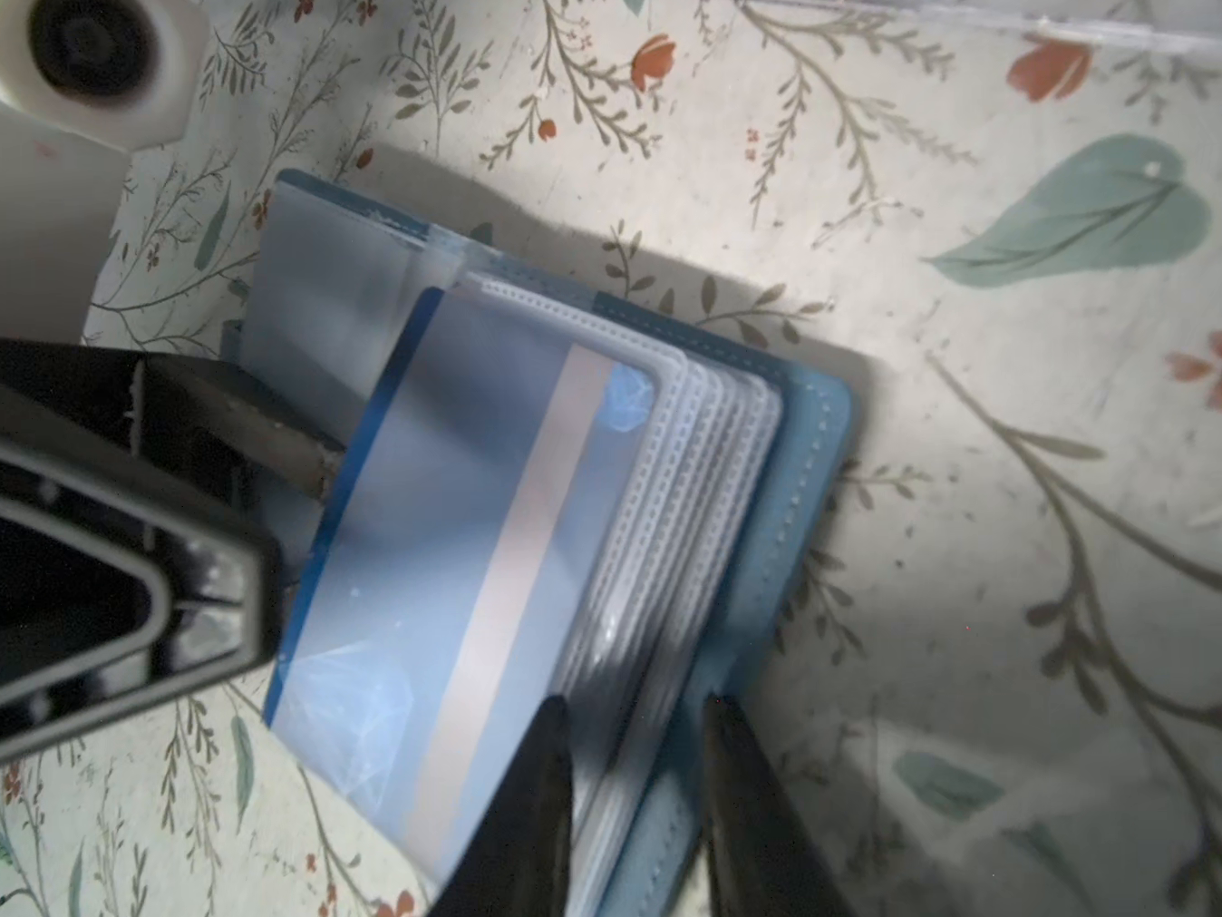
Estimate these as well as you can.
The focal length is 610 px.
How long is the blue credit card, as best you can tell?
Answer: The physical length of the blue credit card comes to roughly 8.5 cm.
depth from camera for the blue credit card
Answer: The distance from the camera to the blue credit card is 10.2 cm.
